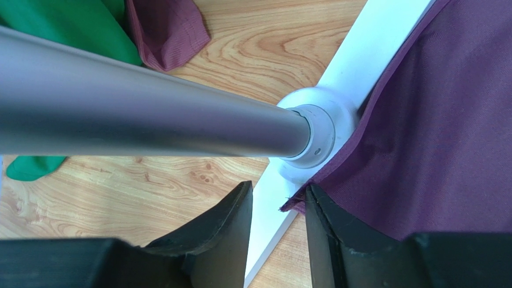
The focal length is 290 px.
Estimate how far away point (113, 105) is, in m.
0.06
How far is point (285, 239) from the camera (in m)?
0.20
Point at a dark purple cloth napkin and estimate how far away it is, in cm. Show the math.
Pixel: (171, 36)
Opposite edges: (134, 40), (201, 15)
Size in the image = √((201 - 134)² + (40 - 15)²) = 72 px
Actual size ≈ 5.6 cm
Distance from the camera = focal length · actual size / size in the image = 290 · 5.6 / 72 = 22.6 cm
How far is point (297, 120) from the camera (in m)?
0.13
